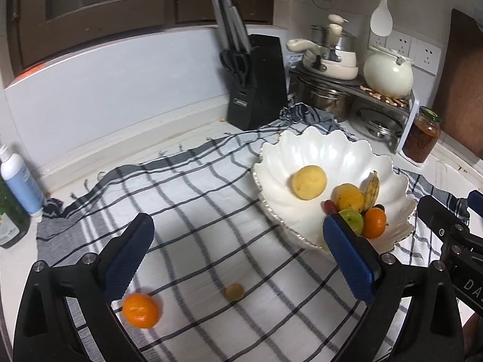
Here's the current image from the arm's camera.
### Distance, the white scalloped bowl at (x=345, y=161) to the checked cloth at (x=298, y=310)?
1) 30cm
2) 11cm
3) 7cm
4) 18cm
1

### The black knife block at (x=256, y=106) or the checked cloth at (x=298, y=310), which one's closer?
1) the black knife block
2) the checked cloth
2

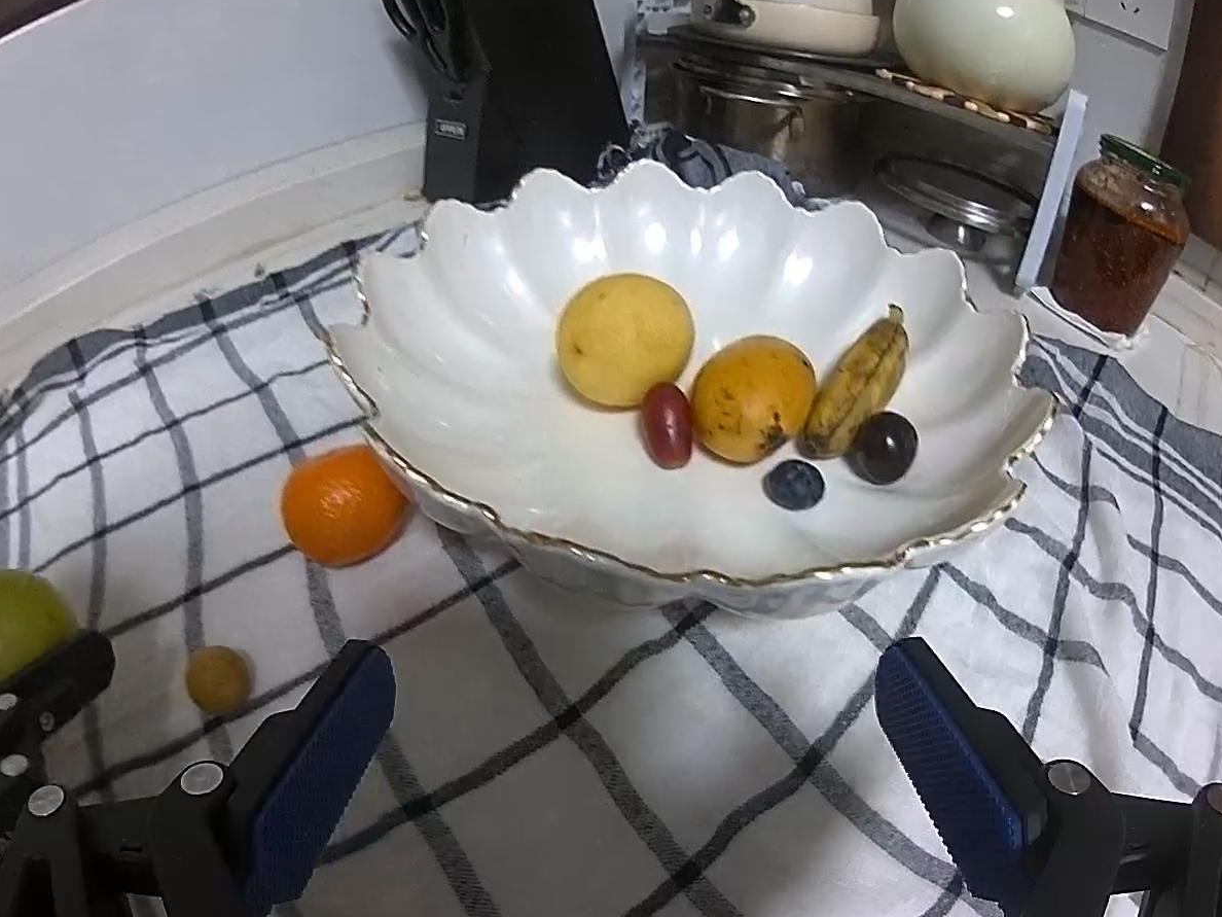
### Distance, the white bowl at (x=450, y=357) to the yellow fruit at (x=626, y=329)?
1) 2cm
2) 9cm
3) 4cm
4) 1cm
2

### The jar at (x=1129, y=222) or the white bowl at (x=450, y=357), which one's closer?
1) the jar
2) the white bowl
2

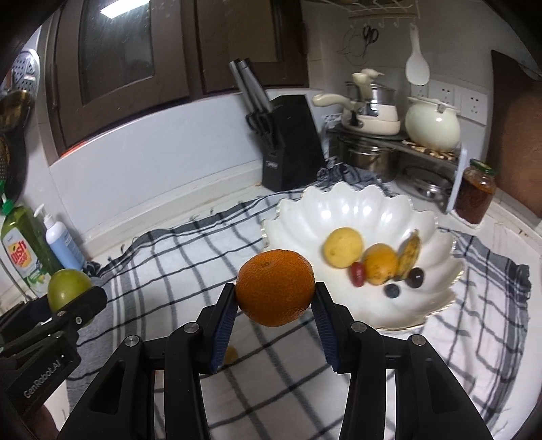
### Distance, the white bowl at (x=304, y=223) to the spotted orange-yellow fruit at (x=275, y=281)?
1) 49cm
2) 26cm
2

### The yellow fruit at (x=343, y=246) or the white bowl at (x=304, y=223), which one's closer?
1) the white bowl
2) the yellow fruit
2

